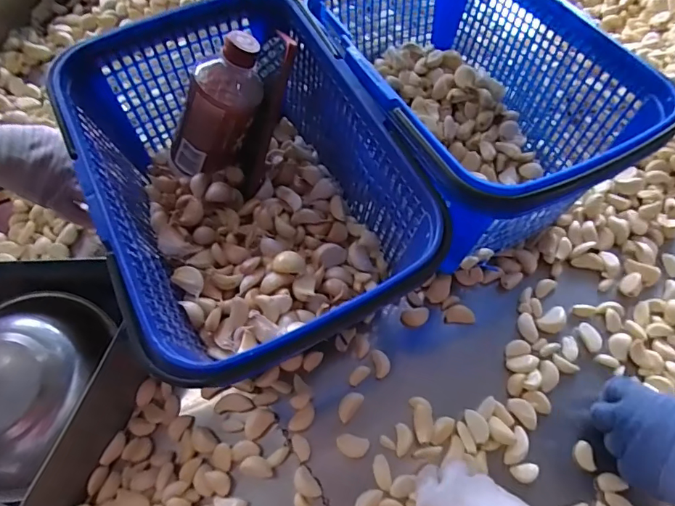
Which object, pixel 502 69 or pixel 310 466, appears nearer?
pixel 310 466

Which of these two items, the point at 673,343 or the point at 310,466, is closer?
the point at 310,466

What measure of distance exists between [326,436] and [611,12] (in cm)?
73.5

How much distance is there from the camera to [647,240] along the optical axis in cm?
52.5

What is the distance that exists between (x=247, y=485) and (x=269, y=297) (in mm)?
177

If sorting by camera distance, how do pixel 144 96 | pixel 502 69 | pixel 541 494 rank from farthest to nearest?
pixel 502 69 → pixel 144 96 → pixel 541 494

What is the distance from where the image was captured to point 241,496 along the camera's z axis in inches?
16.45

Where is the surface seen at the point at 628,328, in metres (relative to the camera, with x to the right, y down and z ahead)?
(0.303, 0.078, 0.478)

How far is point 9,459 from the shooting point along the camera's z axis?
1.418ft

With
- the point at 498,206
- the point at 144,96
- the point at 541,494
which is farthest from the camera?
the point at 144,96

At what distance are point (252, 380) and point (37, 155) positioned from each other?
328mm

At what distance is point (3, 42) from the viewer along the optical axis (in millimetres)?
677

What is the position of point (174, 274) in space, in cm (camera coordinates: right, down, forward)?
(-14.5, 1.9, 40.9)

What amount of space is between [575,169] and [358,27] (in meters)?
0.32

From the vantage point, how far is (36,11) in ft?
2.31

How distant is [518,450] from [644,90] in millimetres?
342

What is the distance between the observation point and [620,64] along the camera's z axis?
0.42m

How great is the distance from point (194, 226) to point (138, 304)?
0.510ft

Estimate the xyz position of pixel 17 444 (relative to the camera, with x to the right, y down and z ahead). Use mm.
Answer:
(-293, 175, 421)

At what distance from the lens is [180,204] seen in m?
0.45

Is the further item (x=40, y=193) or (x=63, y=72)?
(x=40, y=193)

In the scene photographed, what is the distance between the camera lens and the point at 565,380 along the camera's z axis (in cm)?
45.5

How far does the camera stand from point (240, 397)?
44.6cm
